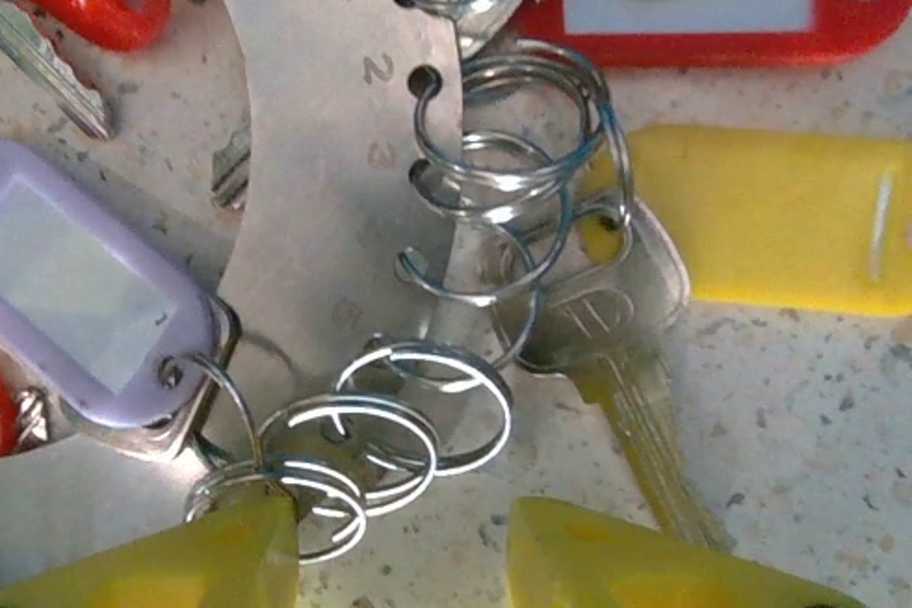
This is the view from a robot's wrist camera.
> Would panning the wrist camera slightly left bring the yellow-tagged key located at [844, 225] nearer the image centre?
no
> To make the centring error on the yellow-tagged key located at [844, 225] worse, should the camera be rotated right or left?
left
